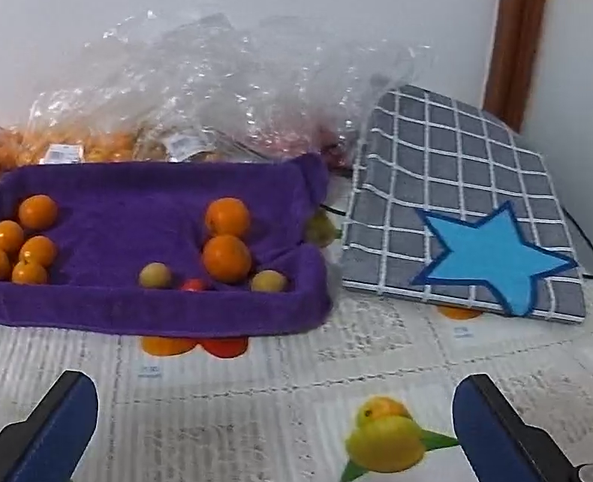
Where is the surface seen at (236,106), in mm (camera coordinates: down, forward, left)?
(-163, 544, 73)

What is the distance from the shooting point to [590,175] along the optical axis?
53.5 centimetres

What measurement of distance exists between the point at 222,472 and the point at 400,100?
46.3cm

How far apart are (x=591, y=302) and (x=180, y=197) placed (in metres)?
0.45

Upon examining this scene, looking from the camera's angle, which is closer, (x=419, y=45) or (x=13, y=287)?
(x=13, y=287)

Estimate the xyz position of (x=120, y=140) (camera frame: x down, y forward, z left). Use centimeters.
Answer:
(-12.6, 53.5, 21.7)

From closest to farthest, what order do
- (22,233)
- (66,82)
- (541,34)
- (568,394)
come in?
(568,394) < (22,233) < (66,82) < (541,34)

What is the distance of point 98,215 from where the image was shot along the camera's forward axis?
0.46m

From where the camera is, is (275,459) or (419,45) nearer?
(275,459)

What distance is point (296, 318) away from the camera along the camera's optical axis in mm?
341

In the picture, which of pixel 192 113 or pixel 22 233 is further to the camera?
pixel 192 113

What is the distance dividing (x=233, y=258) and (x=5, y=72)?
1.572ft

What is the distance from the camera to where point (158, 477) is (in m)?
0.24

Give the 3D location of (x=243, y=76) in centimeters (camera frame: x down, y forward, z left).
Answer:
(-20.1, 53.9, 6.3)

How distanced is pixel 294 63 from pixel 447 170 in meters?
0.20

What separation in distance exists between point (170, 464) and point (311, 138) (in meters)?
0.38

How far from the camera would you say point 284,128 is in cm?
52.9

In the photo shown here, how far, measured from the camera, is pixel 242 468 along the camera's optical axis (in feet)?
0.84

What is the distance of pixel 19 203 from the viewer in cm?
44.3

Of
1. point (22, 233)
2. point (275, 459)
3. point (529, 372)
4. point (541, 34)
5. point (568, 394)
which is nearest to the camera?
point (275, 459)

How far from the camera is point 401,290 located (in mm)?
375

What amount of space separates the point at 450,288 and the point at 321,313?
111 mm

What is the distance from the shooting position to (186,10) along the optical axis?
1.819 feet
